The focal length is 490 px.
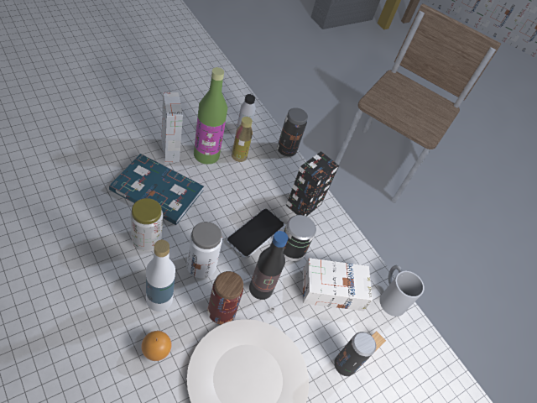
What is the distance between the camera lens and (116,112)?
1473mm

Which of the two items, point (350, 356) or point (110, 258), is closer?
point (350, 356)

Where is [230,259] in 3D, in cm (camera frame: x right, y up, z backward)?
(-9.6, -14.5, -124.1)

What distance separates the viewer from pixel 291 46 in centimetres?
343.7

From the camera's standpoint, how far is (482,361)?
7.328 ft

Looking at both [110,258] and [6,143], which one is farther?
[6,143]

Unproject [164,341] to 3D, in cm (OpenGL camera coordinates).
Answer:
(-21.6, -29.1, -102.8)

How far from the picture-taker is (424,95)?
8.539ft

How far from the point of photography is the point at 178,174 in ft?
4.431

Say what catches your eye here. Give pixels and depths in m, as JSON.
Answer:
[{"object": "bottle", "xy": [160, 278], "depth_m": 1.008}, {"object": "box", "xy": [336, 285], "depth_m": 1.182}]

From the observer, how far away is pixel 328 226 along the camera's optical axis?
1.364 metres

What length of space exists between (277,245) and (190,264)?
25.0cm

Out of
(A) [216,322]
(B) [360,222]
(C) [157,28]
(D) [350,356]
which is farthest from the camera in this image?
(B) [360,222]

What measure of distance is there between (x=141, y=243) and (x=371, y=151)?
2.029 metres

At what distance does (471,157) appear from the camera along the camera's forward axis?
3.085m

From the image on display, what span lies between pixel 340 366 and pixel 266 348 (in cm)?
16.9

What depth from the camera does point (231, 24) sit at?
345.7 cm

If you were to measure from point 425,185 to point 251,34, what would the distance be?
1597 millimetres
